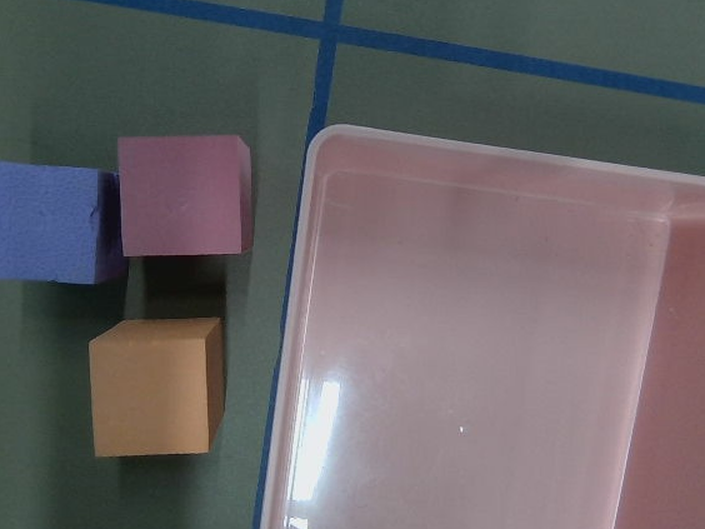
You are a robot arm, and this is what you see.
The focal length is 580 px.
Along the viewing direction, how far away is pixel x=141, y=285 in m? Leave out the unit. -> 0.350
How much distance separates the camera from pixel x=598, y=255 in m? Leave out the unit. -> 0.370
Say the depth of pixel x=603, y=58. [m] Leave out the unit. -> 0.361
Checking: how far is pixel x=38, y=43 from pixel x=96, y=35 in m? Leave out the unit. -> 0.034
Looking at this photo, what's the depth of pixel x=38, y=43 in m? Leave out the unit. -> 0.332
